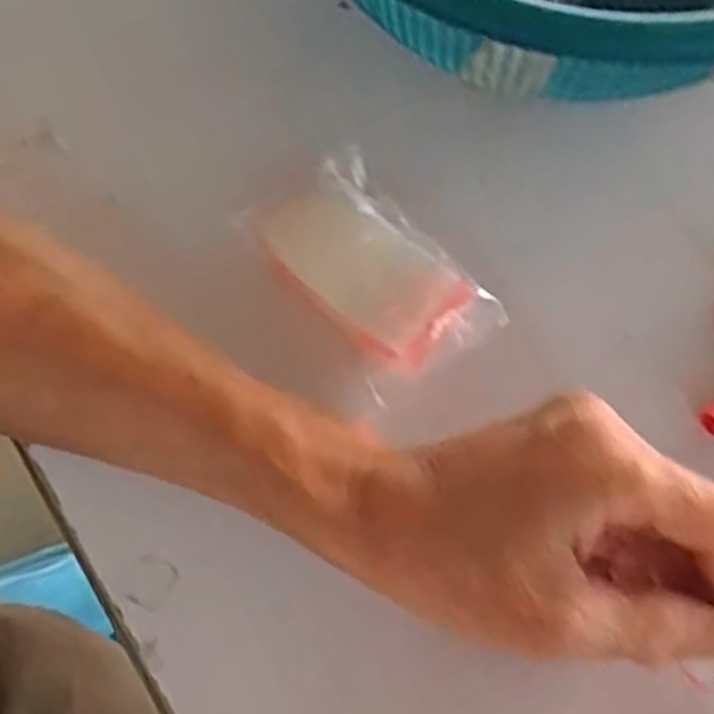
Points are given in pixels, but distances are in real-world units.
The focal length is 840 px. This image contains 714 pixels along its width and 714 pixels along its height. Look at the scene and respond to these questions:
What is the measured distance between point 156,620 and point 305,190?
180mm

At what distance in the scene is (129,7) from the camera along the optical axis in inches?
30.11

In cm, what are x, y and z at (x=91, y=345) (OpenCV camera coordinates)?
(-8.8, -0.4, 28.0)

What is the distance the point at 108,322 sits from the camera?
0.28 meters

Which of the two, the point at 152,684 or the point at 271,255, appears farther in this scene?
the point at 271,255

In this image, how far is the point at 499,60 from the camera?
1.034ft

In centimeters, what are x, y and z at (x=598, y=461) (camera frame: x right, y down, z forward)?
(7.1, 3.0, 24.6)

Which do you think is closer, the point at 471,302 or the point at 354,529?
the point at 354,529

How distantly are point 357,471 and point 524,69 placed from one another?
0.545ft

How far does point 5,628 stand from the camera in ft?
1.39

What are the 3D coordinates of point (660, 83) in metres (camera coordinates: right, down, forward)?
(0.121, -0.109, 0.332)

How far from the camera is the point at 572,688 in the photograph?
0.31 metres

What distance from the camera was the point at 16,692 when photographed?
403 millimetres

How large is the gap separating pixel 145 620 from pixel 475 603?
0.13 metres

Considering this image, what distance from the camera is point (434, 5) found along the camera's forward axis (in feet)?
0.85

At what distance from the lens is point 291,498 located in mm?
268

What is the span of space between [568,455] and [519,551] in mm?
32

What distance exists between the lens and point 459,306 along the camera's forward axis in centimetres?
32.4

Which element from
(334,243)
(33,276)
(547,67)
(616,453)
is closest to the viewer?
(616,453)

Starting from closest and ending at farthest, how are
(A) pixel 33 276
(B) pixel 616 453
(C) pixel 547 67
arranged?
(B) pixel 616 453
(A) pixel 33 276
(C) pixel 547 67

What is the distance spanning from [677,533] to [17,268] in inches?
8.98

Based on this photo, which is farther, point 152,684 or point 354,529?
point 152,684

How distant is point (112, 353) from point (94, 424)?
0.03 m
